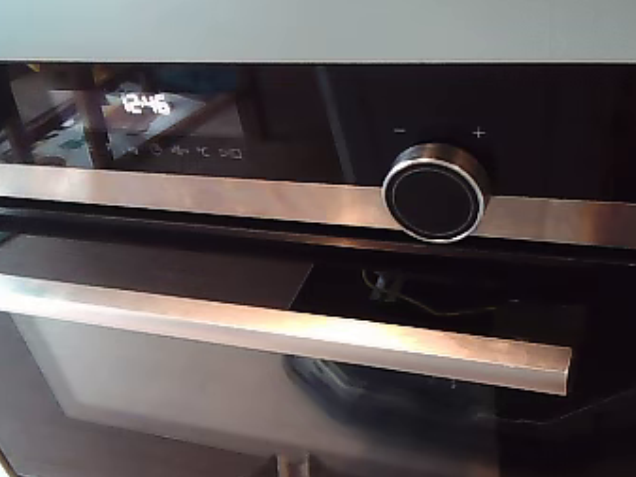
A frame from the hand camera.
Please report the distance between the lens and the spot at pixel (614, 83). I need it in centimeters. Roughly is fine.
It's roughly 39 centimeters from the lens.

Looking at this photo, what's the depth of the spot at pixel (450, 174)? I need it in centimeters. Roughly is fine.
Close to 44 centimeters.

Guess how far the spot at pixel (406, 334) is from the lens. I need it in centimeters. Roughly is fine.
Around 51 centimeters.

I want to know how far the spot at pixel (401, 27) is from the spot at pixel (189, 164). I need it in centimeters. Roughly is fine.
Roughly 17 centimeters in a straight line.

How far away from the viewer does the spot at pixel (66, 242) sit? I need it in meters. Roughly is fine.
I'd estimate 0.62 meters.

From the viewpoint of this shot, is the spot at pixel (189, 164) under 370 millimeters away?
no

